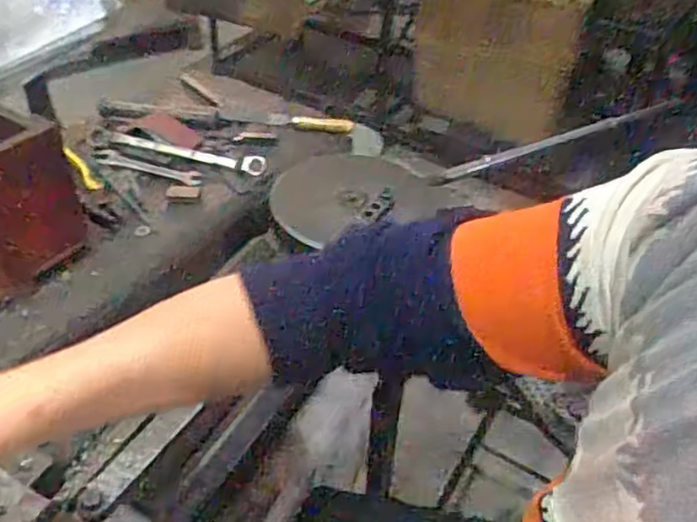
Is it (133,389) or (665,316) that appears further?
(133,389)

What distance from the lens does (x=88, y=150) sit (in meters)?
0.890

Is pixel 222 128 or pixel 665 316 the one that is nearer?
pixel 665 316

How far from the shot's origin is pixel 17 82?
88.5 centimetres

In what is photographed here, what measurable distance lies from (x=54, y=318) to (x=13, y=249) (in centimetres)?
8.7

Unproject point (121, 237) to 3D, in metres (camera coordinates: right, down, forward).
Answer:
(-0.265, -0.028, 0.768)

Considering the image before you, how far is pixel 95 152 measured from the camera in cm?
88.6

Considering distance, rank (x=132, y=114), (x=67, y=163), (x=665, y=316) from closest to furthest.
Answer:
(x=665, y=316) → (x=67, y=163) → (x=132, y=114)

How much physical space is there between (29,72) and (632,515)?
0.904m

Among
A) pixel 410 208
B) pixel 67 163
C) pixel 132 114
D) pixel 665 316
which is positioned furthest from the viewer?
pixel 132 114

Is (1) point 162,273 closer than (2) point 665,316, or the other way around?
(2) point 665,316

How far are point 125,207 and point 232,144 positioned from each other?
0.180m

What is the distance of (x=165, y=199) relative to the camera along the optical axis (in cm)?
81.7

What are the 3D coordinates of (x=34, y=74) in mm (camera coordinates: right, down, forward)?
(-430, -256, 897)

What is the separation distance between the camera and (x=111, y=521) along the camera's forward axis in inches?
18.83

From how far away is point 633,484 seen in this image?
0.253 metres

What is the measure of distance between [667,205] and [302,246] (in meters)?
0.480

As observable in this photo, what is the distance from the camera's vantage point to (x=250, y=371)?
0.376 metres

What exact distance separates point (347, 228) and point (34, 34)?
0.518 m

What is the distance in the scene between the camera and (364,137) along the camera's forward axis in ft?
3.061

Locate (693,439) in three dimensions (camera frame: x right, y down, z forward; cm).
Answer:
(12.2, 6.3, 24.0)

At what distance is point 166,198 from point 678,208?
0.654m

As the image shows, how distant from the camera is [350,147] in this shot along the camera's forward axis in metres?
0.925
